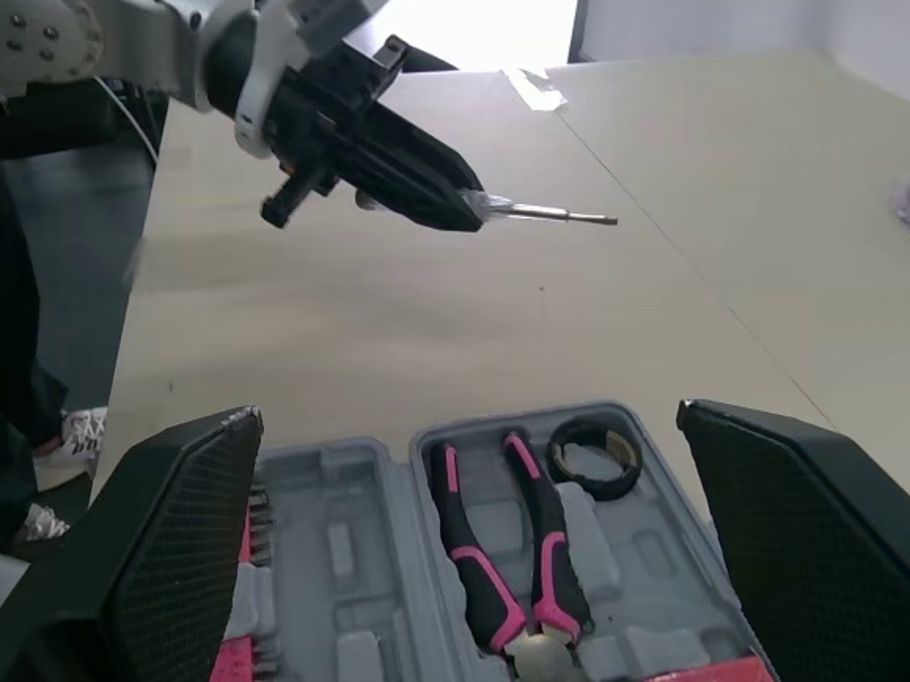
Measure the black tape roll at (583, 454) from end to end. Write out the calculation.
Physical size: about 4.4 cm
Edge pixels: (551, 440), (637, 478)
Size in pixels = sqrt((637 - 551)^2 + (478 - 440)^2) = 94 px
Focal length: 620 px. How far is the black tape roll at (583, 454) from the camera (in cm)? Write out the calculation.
Depth = focal length * physical size / size in pixels = 620 * 4.4 / 94 = 29.0 cm
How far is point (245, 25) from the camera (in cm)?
28.5
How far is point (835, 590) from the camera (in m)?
0.064
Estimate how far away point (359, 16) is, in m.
0.240
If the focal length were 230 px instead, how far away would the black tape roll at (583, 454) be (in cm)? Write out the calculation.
Depth = focal length * physical size / size in pixels = 230 * 4.4 / 94 = 10.8 cm
